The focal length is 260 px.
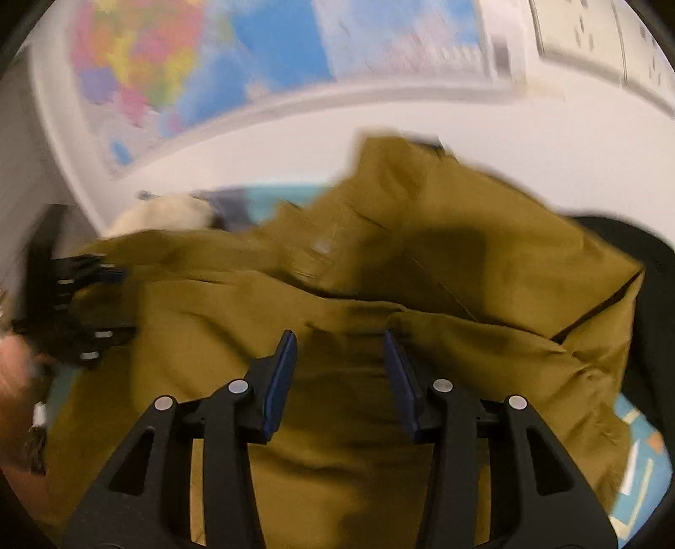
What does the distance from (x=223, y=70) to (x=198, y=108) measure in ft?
0.28

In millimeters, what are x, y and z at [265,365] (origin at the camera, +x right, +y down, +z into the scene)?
(-28, 34, 90)

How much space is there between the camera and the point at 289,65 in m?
0.20

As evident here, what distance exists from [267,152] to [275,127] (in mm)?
36

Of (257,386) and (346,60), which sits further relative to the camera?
(346,60)

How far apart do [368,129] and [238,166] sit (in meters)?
0.20

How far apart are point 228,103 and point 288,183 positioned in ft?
0.48

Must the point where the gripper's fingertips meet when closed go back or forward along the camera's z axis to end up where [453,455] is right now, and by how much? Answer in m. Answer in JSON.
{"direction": "back", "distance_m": 0.081}

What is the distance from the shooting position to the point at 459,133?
0.19m

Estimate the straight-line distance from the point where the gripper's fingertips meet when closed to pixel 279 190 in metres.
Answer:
0.22

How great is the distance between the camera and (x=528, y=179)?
0.583ft

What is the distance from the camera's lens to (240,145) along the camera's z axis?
302 millimetres

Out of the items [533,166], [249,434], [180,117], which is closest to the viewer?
[249,434]

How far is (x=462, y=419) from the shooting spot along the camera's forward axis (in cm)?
6.0

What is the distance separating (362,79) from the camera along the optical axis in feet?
0.62

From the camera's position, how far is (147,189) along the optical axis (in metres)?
0.50

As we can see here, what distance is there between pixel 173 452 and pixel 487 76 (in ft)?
0.94

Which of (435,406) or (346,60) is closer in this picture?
(435,406)

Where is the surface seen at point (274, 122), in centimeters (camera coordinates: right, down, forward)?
(-7.6, -17.7, 25.9)

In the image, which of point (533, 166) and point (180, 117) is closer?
point (533, 166)

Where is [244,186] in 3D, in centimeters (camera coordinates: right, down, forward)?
(-12.9, -11.8, 32.1)

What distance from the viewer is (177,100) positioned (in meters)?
0.29

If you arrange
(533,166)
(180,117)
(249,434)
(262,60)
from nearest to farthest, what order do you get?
(249,434) < (533,166) < (262,60) < (180,117)

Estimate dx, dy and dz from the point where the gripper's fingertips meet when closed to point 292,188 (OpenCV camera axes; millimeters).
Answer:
(-55, -134, 151)

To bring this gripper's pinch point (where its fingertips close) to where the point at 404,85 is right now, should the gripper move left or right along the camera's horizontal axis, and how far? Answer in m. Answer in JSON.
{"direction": "right", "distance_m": 0.056}

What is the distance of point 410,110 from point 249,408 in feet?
0.80

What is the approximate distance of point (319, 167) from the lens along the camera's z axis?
0.27 m
